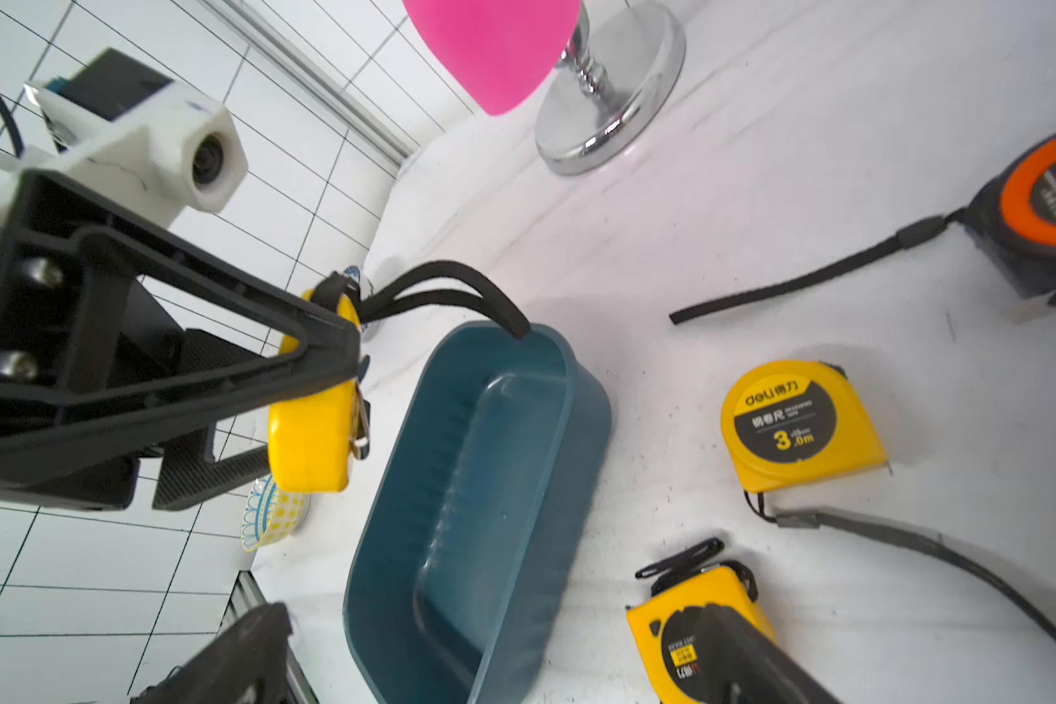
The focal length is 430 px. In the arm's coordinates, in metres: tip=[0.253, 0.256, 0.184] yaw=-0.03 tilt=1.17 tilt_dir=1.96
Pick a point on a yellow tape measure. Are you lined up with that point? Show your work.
Yellow tape measure: at (796, 424)
Where the gripper would land if it went straight down: (746, 646)
Gap right in the picture ≈ 0.052 m
Gap up in the picture ≈ 0.081 m
Picture right, in the arm's axes = (cos(yaw), sin(yaw)) = (cos(-0.03), sin(-0.03)) = (1.000, -0.030)
Picture up, in the arm's axes = (-sin(yaw), cos(yaw)) = (0.030, 1.000)
Move = gap right × picture right + gap up × picture up = 0.052 × (1.000, -0.030) + 0.081 × (0.030, 1.000) = (0.054, 0.079) m
New position = tip + move = (0.253, 0.256) + (0.054, 0.079) = (0.307, 0.335) m
Length of the move = √(0.054² + 0.079²) = 0.096 m
Lined up (within 0.02 m)? 0.096 ≥ 0.02, so no
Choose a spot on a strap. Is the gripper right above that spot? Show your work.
Strap: at (924, 230)
Where the gripper would land if it went straight down: (746, 646)
Gap right in the picture ≈ 0.123 m
Gap up in the picture ≈ 0.158 m
Picture right, in the arm's axes = (cos(yaw), sin(yaw)) = (cos(-0.03), sin(-0.03)) = (1.000, -0.030)
Picture up, in the arm's axes = (-sin(yaw), cos(yaw)) = (0.030, 1.000)
Move = gap right × picture right + gap up × picture up = 0.123 × (1.000, -0.030) + 0.158 × (0.030, 1.000) = (0.128, 0.154) m
New position = tip + move = (0.253, 0.256) + (0.128, 0.154) = (0.381, 0.410) m
Length of the move = √(0.128² + 0.154²) = 0.200 m
Lined up (within 0.02 m)? 0.200 ≥ 0.02, so no
